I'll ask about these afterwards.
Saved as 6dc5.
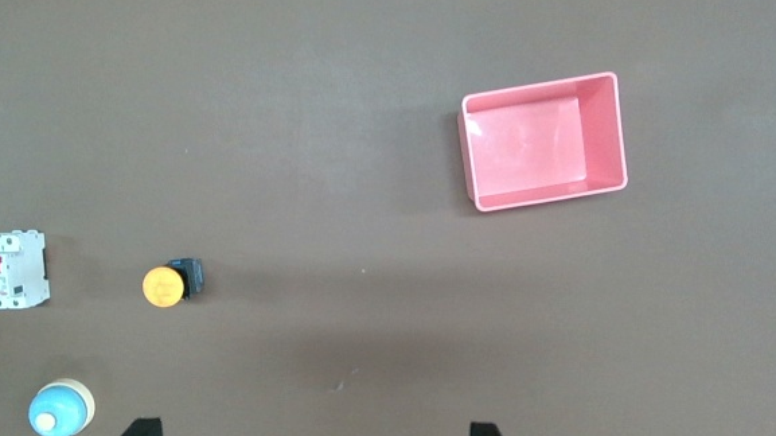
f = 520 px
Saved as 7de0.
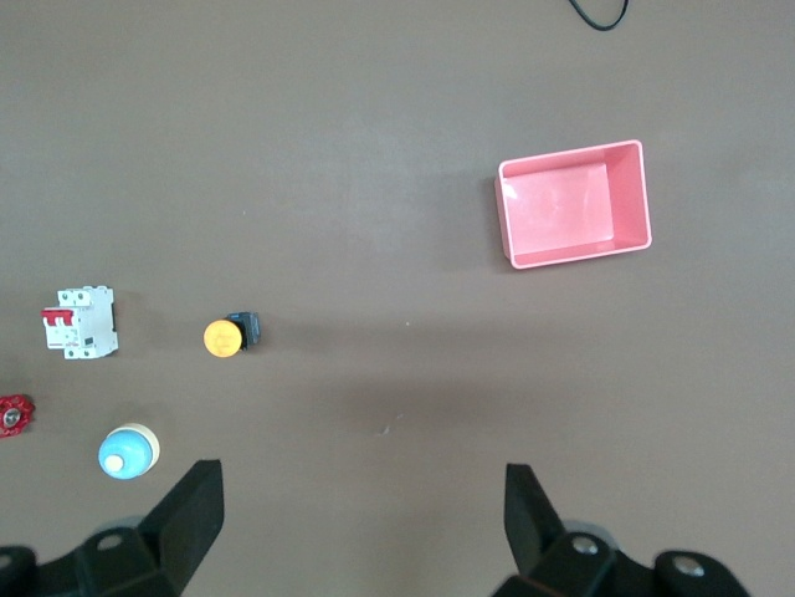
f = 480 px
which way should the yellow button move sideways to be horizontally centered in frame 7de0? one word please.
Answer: right
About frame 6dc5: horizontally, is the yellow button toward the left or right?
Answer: left
